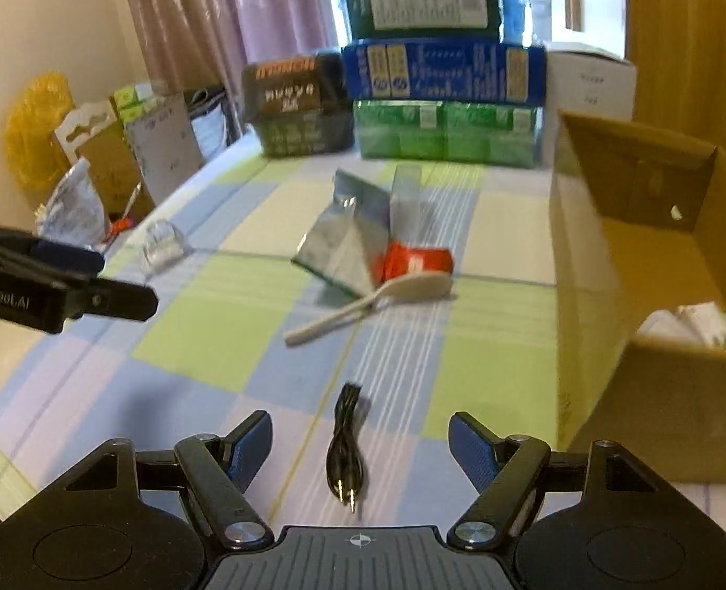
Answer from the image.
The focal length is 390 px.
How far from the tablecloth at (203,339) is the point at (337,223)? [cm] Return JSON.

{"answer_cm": 16.3}

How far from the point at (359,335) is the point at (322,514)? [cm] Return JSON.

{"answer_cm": 14.9}

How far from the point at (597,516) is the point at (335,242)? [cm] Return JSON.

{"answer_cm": 31.2}

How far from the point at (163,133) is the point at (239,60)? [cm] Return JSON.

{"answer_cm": 52.0}

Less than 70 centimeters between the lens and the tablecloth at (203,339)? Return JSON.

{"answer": true}

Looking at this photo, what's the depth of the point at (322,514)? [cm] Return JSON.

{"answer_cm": 21.2}

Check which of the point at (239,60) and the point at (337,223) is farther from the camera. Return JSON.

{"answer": "point at (239,60)"}

